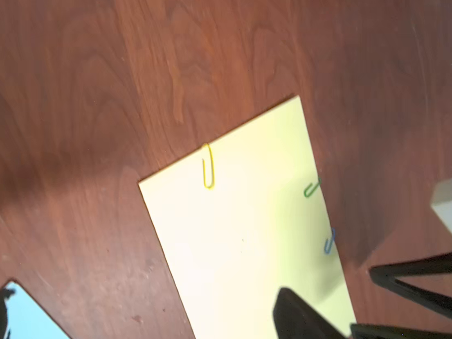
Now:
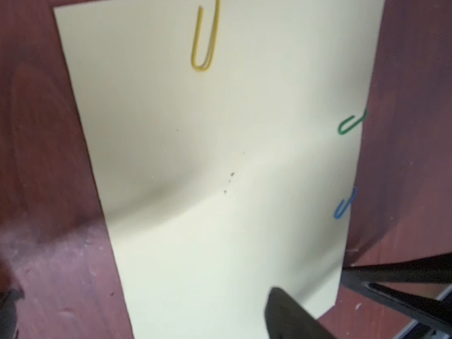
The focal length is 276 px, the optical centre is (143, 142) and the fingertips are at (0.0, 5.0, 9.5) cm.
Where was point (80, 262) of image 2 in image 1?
[147, 282]
